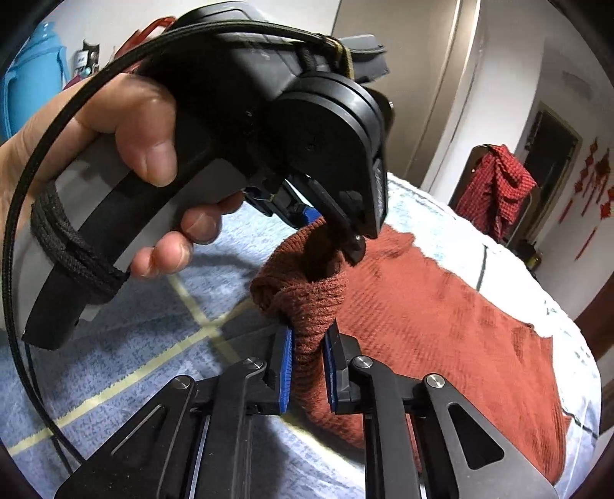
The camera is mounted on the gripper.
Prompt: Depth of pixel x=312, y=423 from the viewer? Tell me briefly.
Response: Pixel x=312, y=423 sits 111 millimeters from the camera.

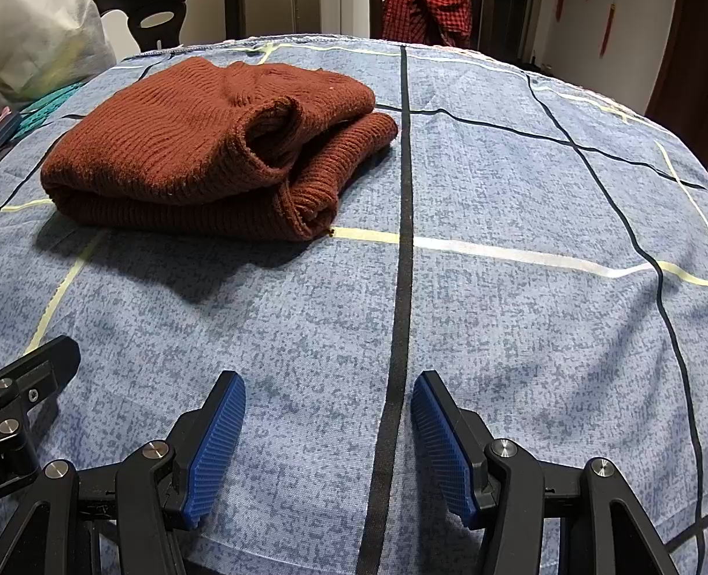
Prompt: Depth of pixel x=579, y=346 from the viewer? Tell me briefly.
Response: Pixel x=579, y=346 sits 135 millimeters from the camera.

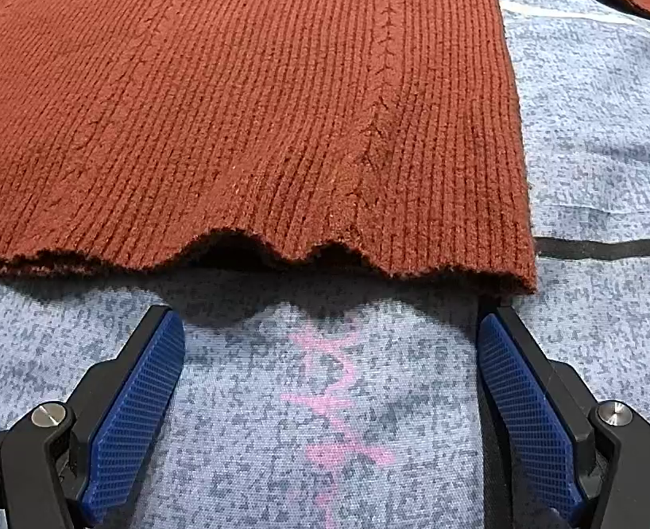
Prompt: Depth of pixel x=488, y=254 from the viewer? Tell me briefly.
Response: Pixel x=488, y=254 sits 120 millimeters from the camera.

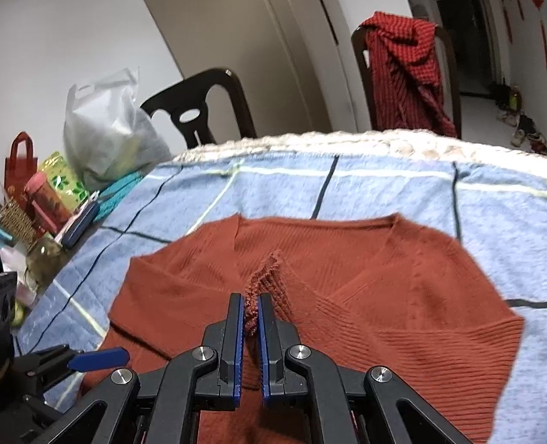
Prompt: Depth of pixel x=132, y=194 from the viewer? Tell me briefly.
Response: Pixel x=132, y=194 sits 500 millimeters from the camera.

